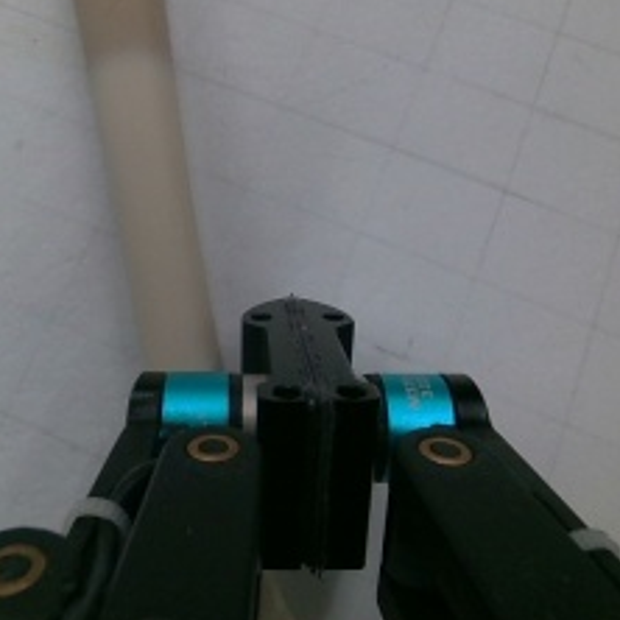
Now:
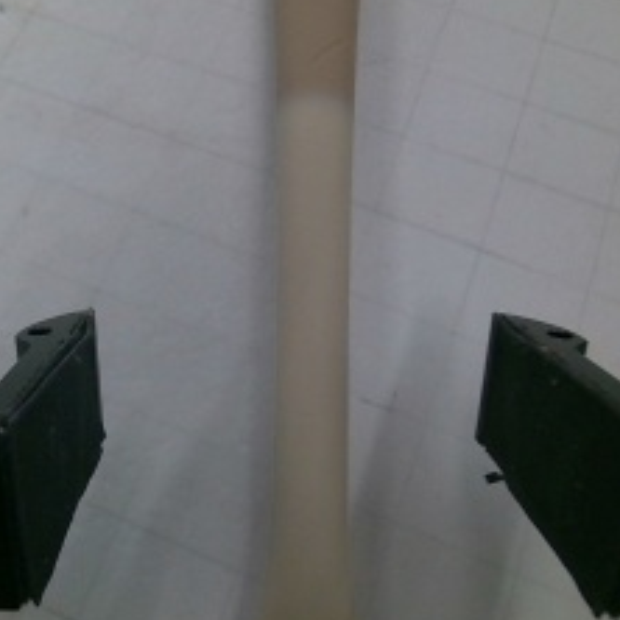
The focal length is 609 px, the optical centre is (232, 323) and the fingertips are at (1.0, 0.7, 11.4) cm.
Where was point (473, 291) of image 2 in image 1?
[496, 235]
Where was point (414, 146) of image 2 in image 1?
[437, 80]
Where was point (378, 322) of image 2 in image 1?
[394, 266]
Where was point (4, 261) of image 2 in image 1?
out of view
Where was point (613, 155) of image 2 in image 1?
out of view
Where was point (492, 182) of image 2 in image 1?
[521, 119]
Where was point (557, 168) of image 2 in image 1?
[591, 105]
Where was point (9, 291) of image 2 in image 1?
[4, 230]
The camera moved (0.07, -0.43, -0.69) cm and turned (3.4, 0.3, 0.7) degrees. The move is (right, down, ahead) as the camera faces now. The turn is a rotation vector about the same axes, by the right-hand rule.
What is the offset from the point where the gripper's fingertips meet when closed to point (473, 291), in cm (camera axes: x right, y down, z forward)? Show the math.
Match in image 1: (496, 235)
Lens distortion: small
Corrected for the turn = (496, 235) rotated by (-3.4, -0.3, -0.7) degrees = (490, 269)
Parallax in y = 269 − 291 = -22 px
Pixels from centre = 269 − 323 = -54 px
Depth = (focal length × move down − pixels from centre × move ahead) ÷ parallax = (609 × (-0.43) − (-54) × (-0.69)) ÷ (-22) = (-261.87 − 37.26) ÷ (-22) = -299.13 ÷ (-22) = 13.6 cm
Right of the camera = (x − centre x) × depth ÷ focal length = (473 − 232) × 13.6 ÷ 609 = 5.4 cm
Down from the camera = (y − centre y) × depth ÷ focal length = (291 − 323) × 13.6 ÷ 609 = -0.7 cm
Offset = (right, down, depth) − fingertips = (5.4, -0.7, 13.6) − (1.0, 0.7, 11.4) = (4.4, -1.4, 2.2) cm
Between the fingers? no
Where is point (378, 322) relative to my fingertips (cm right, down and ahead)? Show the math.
Match in image 1: (394, 266)
Lens distortion: small
Corrected for the turn = (394, 266) rotated by (-3.4, -0.3, -0.7) degrees = (389, 300)
Parallax in y = 300 − 322 = -22 px
Pixels from centre = 300 − 323 = -23 px
Depth = (focal length × move down − pixels from centre × move ahead) ÷ parallax = (609 × (-0.43) − (-23) × (-0.69)) ÷ (-22) = (-261.87 − 15.87) ÷ (-22) = -277.74 ÷ (-22) = 12.6 cm
Right of the camera = (x − centre x) × depth ÷ focal length = (378 − 232) × 12.6 ÷ 609 = 3.0 cm
Down from the camera = (y − centre y) × depth ÷ focal length = (322 − 323) × 12.6 ÷ 609 = 0.0 cm
Offset = (right, down, depth) − fingertips = (3.0, 0.0, 12.6) − (1.0, 0.7, 11.4) = (2.0, -0.7, 1.2) cm
Between the fingers? maybe
